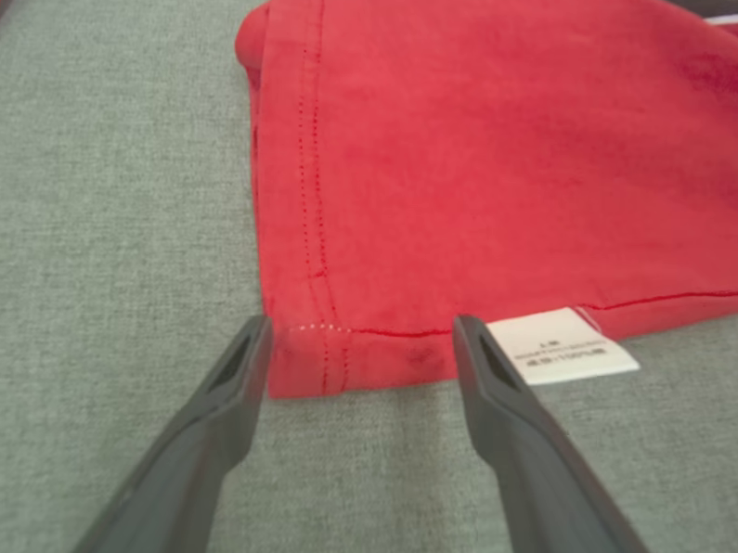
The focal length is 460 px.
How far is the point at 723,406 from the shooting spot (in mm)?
128

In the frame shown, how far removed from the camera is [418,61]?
14.5cm

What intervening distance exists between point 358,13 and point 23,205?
0.120 meters

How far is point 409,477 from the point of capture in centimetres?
10.5

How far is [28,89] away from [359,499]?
0.159 meters

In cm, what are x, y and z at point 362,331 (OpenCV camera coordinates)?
(-0.2, 1.4, 11.2)

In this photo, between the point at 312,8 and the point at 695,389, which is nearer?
the point at 695,389

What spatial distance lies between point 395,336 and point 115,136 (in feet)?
0.340

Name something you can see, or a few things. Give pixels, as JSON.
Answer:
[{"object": "white care label", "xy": [563, 344]}]

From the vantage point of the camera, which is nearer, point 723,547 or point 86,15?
point 723,547

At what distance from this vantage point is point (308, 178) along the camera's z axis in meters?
0.127

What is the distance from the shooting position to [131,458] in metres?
0.098

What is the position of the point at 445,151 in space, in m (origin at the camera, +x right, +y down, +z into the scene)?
(0.023, -0.038, 0.139)

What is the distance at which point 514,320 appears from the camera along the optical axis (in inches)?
4.82

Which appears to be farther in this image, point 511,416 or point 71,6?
point 71,6

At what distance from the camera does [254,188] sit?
0.425ft

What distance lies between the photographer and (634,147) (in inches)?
5.77

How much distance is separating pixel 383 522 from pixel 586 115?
0.133 m
